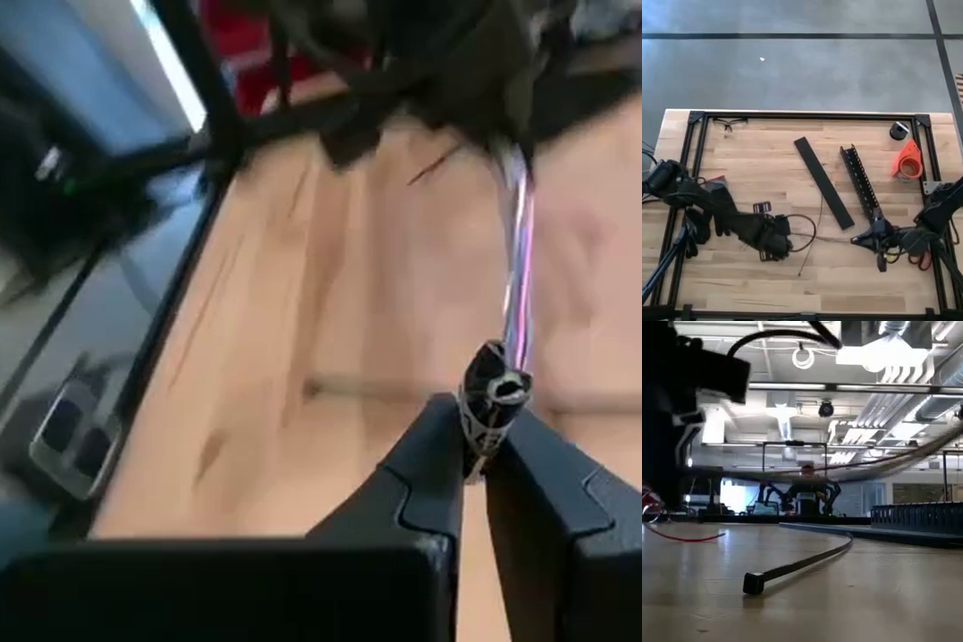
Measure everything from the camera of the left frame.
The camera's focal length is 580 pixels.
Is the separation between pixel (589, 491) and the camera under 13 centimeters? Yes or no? Yes
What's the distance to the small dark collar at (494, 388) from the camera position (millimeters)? Depth: 78 millimeters.
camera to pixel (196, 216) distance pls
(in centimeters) About 59.7 centimeters from the camera.
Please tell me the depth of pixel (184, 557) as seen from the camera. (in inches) Maybe 1.4 inches.
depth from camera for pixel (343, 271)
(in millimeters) 416 millimeters from the camera.
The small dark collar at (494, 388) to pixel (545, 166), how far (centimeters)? roughly 39.8 centimeters
